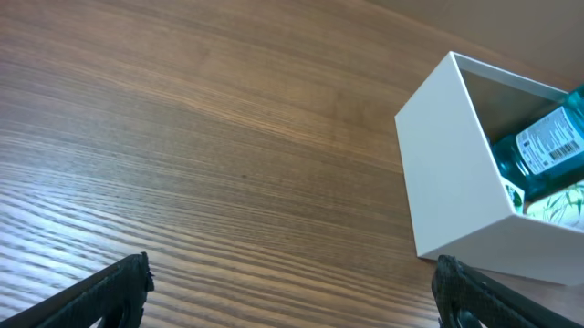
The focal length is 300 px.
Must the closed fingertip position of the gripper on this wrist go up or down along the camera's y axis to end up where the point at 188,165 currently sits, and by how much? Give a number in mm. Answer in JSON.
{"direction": "up", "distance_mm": 33}

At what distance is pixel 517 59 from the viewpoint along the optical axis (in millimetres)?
614

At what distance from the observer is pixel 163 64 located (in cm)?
31.2

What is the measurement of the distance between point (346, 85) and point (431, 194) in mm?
182

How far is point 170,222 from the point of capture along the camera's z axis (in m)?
0.226

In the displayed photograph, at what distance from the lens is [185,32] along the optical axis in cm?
35.2

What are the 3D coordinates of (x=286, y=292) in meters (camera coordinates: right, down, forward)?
(-0.005, 0.097, 0.224)

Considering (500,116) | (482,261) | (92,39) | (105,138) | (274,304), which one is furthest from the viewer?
(500,116)

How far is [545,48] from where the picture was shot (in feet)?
1.944

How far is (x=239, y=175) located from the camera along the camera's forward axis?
10.50 inches

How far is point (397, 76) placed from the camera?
0.436 metres

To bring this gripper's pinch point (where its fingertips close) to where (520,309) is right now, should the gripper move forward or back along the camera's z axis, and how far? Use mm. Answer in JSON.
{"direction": "back", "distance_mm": 34}

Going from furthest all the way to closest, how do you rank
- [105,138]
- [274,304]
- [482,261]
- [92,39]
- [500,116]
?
[500,116] → [92,39] → [482,261] → [105,138] → [274,304]

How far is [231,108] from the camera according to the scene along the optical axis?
1.006 ft

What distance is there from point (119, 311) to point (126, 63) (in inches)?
11.32

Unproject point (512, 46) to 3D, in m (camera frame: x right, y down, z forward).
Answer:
(0.445, -0.242, 0.595)

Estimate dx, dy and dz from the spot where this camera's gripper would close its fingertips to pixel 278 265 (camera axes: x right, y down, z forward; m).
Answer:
(-0.010, 0.046, 0.138)

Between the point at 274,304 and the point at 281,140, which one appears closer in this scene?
the point at 274,304

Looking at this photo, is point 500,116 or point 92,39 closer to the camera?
point 92,39

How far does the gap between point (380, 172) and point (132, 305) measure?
27.7 centimetres

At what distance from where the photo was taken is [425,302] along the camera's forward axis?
254 mm

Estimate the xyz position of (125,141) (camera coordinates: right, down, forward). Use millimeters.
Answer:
(-143, -20, 251)

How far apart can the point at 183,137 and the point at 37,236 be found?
0.126 m

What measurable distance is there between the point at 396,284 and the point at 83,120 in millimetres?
303

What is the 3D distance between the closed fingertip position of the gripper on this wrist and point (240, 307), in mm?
137

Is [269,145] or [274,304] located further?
[269,145]

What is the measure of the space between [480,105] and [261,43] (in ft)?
0.919
